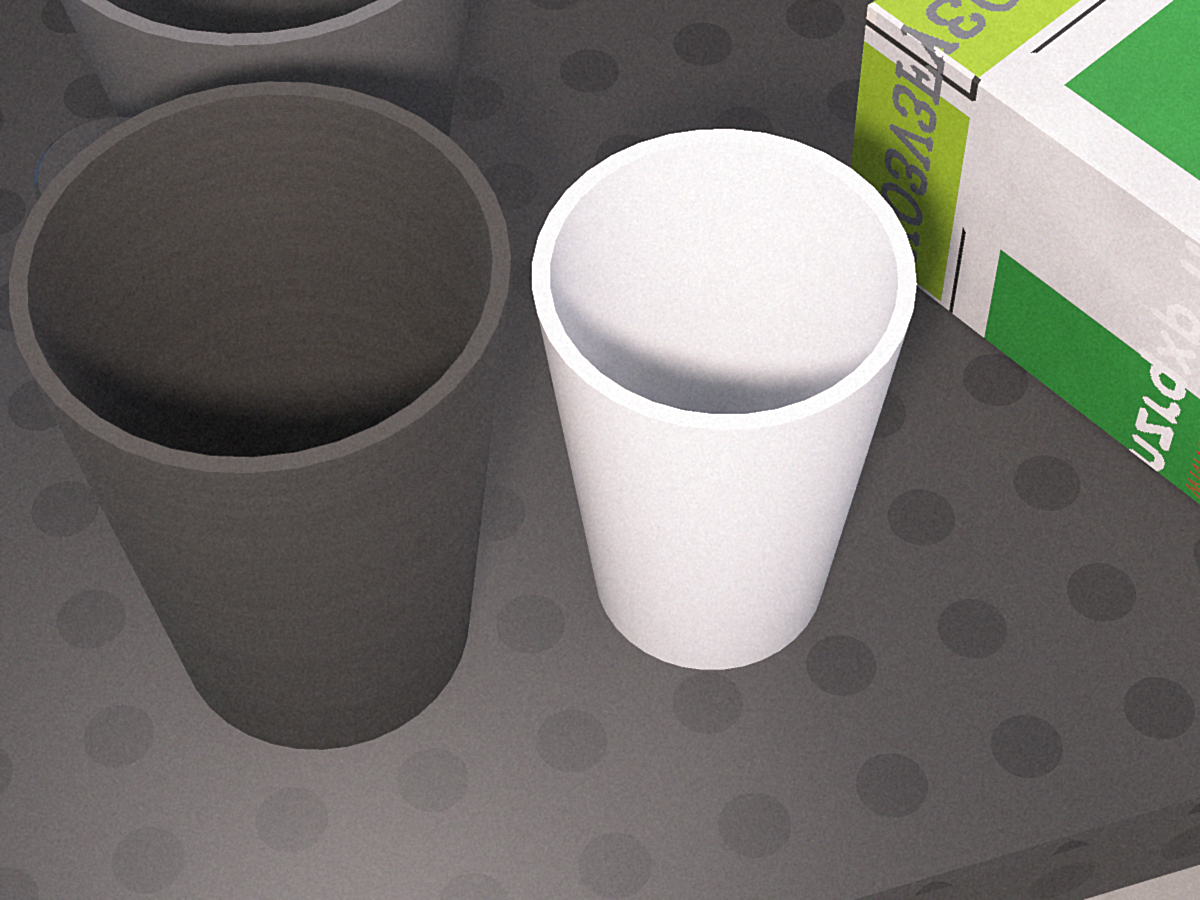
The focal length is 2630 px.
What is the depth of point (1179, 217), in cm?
48.9
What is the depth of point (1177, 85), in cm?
50.8
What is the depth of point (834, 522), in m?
0.484
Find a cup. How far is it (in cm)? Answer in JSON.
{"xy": [719, 328], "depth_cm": 50.4}
